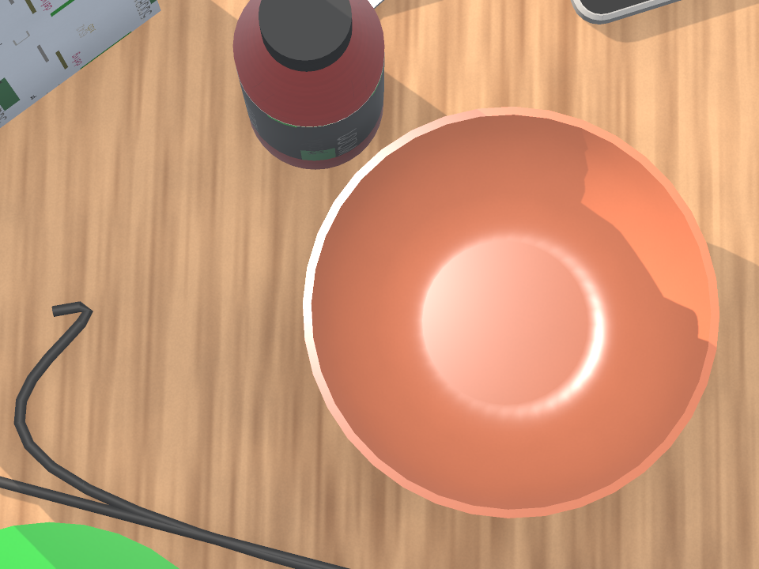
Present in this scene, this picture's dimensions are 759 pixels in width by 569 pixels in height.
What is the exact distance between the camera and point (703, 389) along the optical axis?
665 millimetres

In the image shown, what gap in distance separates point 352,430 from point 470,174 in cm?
10.7

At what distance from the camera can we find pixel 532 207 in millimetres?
706

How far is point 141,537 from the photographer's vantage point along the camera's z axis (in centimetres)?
69.2

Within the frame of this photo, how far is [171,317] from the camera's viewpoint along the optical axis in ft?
2.315

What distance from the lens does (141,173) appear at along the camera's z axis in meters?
0.715

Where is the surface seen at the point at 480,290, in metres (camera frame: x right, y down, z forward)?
(0.037, 0.002, 0.703)

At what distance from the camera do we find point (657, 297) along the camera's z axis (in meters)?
0.692

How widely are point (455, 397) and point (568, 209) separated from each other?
8.1 centimetres

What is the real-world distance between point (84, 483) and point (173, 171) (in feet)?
0.396

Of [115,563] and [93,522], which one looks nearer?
[115,563]

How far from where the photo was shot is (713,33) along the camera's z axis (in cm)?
72.4

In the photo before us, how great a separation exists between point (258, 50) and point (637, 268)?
166 millimetres

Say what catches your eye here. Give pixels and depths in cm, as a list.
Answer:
- bowl [511, 312]: 70.2 cm

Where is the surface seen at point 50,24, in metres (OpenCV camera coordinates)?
(-0.114, -0.090, 0.662)

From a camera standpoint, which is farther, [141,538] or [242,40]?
[141,538]

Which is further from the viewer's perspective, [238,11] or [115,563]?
[238,11]

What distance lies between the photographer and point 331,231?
2.218ft
